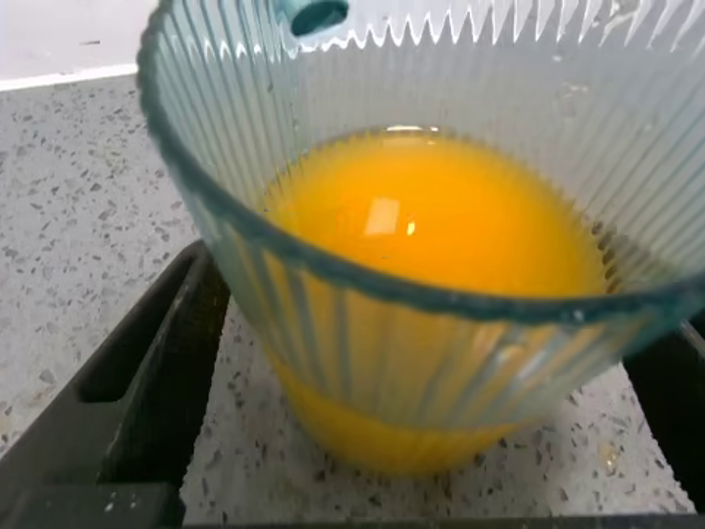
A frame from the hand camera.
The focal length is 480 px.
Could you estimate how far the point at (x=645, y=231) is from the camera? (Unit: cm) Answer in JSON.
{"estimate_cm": 8.3}
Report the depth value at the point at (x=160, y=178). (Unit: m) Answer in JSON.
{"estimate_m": 0.187}
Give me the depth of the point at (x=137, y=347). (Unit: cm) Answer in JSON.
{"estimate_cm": 8.5}
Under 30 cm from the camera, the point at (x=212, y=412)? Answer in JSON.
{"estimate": true}
